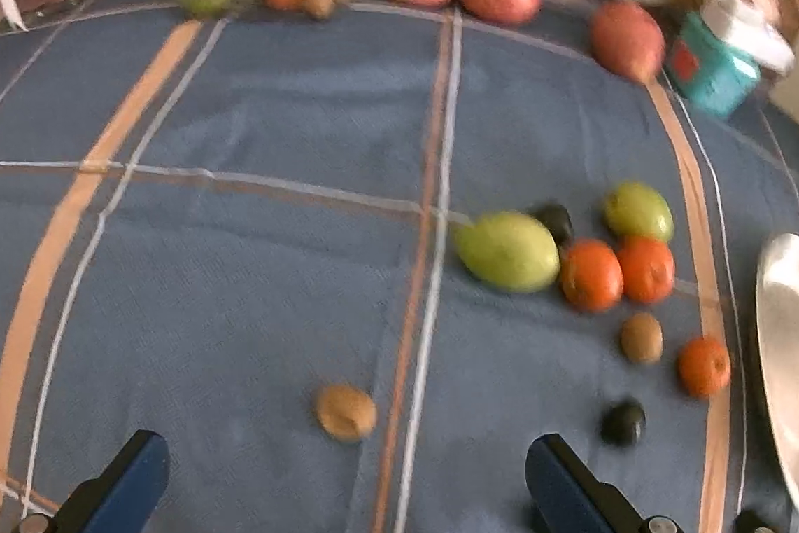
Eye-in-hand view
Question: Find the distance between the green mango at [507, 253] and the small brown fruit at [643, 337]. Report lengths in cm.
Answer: 9.3

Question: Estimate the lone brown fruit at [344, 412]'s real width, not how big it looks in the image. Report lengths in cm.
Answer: 2.8

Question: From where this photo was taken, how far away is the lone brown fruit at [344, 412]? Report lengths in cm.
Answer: 18.0

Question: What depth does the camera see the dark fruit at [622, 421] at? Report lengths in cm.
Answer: 17.8

